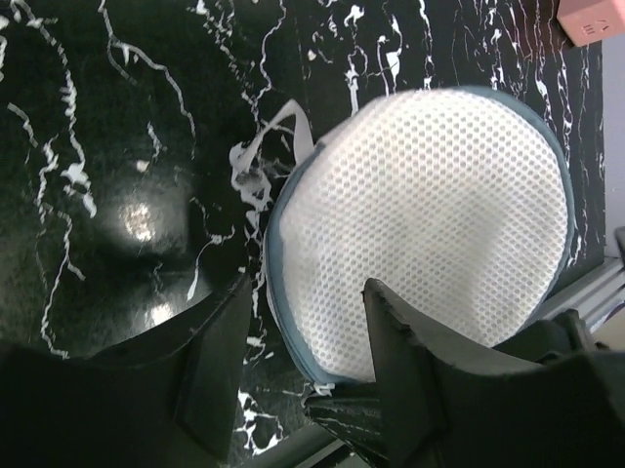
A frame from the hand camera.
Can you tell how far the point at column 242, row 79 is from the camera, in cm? 23.1 centimetres.
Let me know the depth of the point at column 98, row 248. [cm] 19.3 centimetres.
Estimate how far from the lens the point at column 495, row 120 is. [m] 0.180 metres.
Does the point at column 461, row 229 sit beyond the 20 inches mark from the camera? No.
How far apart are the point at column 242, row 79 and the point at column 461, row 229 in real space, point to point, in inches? 6.1 inches.
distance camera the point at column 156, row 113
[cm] 20.5 centimetres.
